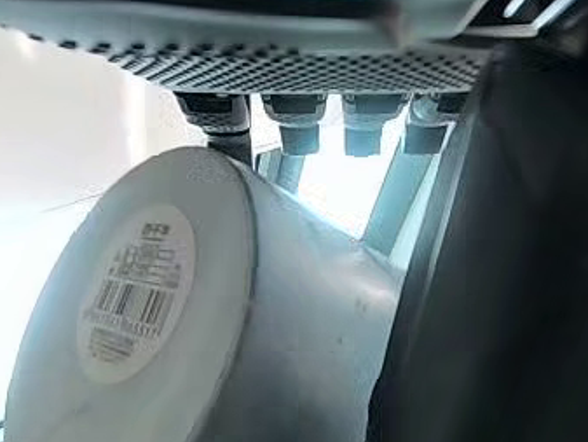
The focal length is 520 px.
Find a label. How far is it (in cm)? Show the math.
Pixel: (136, 294)
Edge pixels: (99, 381), (175, 208)
Size in the image = √((175 − 99)² + (381 − 208)²) = 189 px
Physical size ≈ 3.4 cm
Depth = focal length × physical size ÷ size in the image = 520 × 3.4 ÷ 189 = 9.4 cm
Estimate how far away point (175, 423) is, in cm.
7.9
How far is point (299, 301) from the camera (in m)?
0.083
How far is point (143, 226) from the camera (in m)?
0.098
